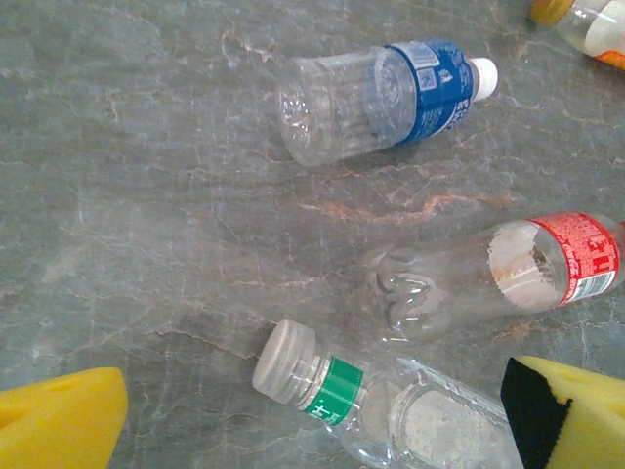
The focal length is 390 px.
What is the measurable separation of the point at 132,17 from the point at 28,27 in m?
0.061

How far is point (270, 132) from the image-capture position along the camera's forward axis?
0.264m

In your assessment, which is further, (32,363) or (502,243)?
(502,243)

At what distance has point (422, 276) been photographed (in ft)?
0.669

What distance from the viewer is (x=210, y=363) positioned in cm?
21.8

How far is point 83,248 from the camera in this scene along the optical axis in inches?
8.41

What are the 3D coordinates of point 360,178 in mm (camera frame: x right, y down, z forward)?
(38, -41, 275)

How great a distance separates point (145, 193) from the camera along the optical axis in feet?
0.755

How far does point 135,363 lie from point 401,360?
145 millimetres

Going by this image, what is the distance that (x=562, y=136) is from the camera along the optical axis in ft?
1.132

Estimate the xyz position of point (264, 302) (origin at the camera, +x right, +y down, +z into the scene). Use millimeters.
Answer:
(-27, 41, 235)

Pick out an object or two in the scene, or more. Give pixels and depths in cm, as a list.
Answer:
- green-banded bottle (363, 405): 19.0 cm

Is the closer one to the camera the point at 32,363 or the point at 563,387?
the point at 563,387

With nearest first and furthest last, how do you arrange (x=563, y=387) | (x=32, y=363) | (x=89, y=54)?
(x=563, y=387) < (x=32, y=363) < (x=89, y=54)

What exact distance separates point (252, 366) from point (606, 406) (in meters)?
0.185

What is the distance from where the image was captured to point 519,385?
86 millimetres

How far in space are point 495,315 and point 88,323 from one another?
9.71 inches

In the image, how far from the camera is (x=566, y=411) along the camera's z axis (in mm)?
70
